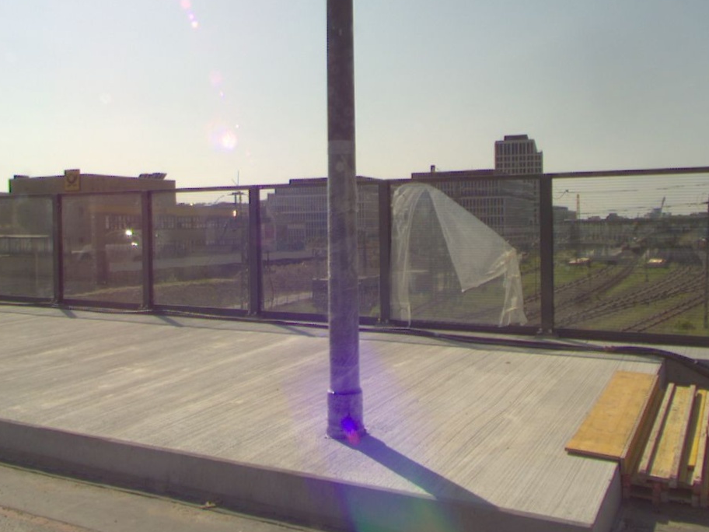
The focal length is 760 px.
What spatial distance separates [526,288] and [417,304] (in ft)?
4.38

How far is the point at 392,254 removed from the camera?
32.1ft

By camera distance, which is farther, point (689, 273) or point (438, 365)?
point (689, 273)

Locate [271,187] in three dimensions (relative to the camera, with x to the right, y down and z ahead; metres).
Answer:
(-1.17, -1.05, 10.63)

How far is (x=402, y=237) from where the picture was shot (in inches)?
384

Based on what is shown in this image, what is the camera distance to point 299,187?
34.2 ft

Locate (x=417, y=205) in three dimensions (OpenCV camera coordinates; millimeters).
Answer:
(766, -737, 9711)

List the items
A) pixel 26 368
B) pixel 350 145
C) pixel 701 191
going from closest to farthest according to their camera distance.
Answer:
1. pixel 350 145
2. pixel 26 368
3. pixel 701 191

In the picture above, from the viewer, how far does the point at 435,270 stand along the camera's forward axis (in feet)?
31.5

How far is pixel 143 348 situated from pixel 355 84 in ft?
15.1

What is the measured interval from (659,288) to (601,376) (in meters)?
1.93

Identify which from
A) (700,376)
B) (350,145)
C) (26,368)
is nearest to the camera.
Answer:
(350,145)

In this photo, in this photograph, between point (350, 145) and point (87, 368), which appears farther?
point (87, 368)

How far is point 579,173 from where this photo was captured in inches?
350

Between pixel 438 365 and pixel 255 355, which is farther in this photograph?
pixel 255 355

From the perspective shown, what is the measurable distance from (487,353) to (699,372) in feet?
6.44

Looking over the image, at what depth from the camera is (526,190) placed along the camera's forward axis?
30.0 feet

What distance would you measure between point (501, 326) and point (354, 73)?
4995mm

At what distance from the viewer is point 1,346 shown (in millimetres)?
8487

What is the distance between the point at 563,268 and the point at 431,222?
5.36 feet

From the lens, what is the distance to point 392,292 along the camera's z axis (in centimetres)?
978

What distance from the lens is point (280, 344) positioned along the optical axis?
8663 millimetres

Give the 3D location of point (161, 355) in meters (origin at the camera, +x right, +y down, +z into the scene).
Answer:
(-2.05, 0.91, 7.95)
